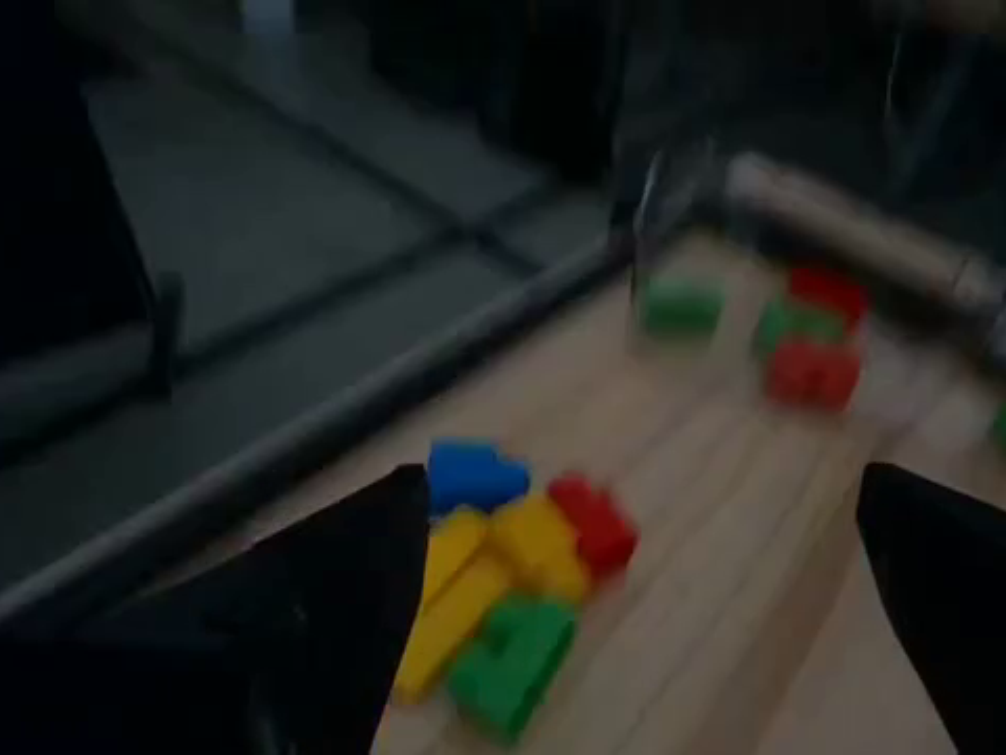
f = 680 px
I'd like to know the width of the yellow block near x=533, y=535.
3.7 cm
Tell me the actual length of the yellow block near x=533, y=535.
6.3 cm
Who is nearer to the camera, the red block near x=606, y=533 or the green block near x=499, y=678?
The green block
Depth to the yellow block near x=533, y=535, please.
35.5 cm
